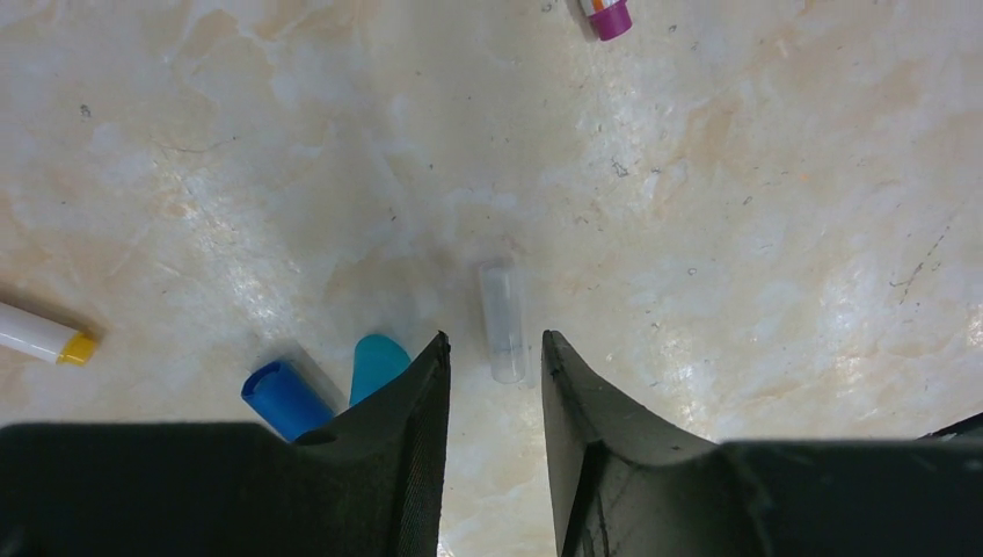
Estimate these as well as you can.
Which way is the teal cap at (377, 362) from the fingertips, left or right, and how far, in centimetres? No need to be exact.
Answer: Left: 4 cm.
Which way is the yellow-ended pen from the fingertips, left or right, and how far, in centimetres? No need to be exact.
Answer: Left: 12 cm.
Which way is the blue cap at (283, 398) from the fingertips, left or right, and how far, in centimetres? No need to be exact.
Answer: Left: 6 cm.
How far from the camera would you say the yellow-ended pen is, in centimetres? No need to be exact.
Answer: 13 cm.
